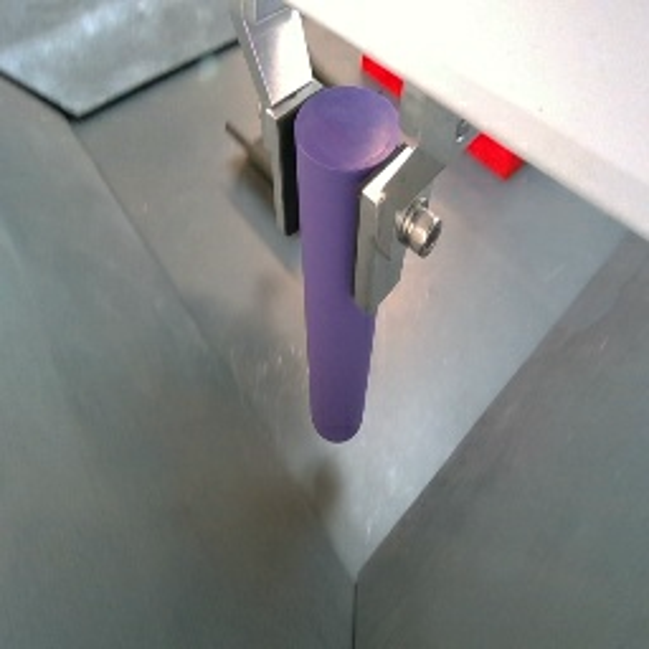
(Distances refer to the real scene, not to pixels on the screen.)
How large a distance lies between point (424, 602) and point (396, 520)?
0.065 m

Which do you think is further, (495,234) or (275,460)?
(495,234)

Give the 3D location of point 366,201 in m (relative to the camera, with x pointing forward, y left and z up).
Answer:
(0.104, -0.013, 0.024)

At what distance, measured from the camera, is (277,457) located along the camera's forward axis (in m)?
0.273

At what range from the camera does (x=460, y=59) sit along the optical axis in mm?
66

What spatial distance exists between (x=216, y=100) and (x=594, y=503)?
49.2 centimetres

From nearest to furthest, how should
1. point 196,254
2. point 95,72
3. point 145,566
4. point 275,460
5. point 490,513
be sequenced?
point 145,566 → point 490,513 → point 275,460 → point 196,254 → point 95,72

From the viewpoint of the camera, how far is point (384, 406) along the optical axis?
0.999 ft

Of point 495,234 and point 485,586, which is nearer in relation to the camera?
point 485,586

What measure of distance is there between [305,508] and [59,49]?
0.501 meters

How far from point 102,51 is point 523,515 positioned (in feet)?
1.891

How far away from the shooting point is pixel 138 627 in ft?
0.502

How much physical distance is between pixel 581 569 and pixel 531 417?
3.99 inches

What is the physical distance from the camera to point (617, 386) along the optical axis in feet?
0.776

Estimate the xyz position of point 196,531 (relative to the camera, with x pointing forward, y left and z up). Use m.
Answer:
(0.197, 0.060, -0.078)

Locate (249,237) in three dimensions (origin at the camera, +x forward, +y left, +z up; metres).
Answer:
(0.389, 0.066, 0.064)

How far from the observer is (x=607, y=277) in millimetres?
340

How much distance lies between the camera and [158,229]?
395 millimetres

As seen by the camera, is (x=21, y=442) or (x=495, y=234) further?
(x=495, y=234)

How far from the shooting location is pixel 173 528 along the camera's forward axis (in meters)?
0.190

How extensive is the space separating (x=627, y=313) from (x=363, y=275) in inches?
10.48

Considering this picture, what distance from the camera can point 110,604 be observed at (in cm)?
15.3

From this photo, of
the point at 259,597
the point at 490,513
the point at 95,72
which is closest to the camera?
the point at 259,597
